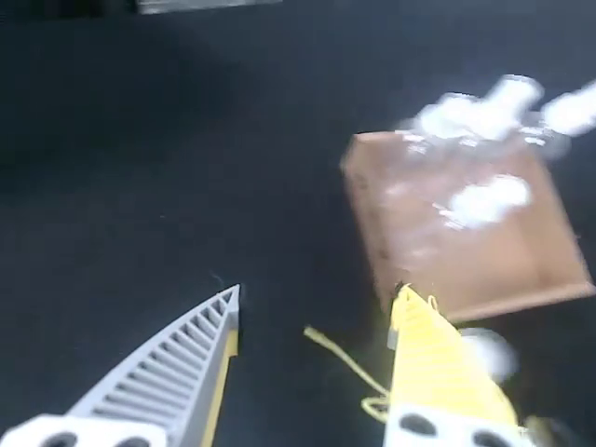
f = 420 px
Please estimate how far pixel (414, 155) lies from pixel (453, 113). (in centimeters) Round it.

Close to 5 cm.

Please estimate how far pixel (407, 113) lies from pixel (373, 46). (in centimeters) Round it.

Close to 7 cm.

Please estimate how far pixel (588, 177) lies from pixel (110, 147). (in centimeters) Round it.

Close to 43 cm.

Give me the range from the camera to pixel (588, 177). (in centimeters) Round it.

I'd estimate 40 cm.

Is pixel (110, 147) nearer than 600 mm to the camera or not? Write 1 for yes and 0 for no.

1

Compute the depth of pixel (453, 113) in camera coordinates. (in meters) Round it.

About 0.32 m.

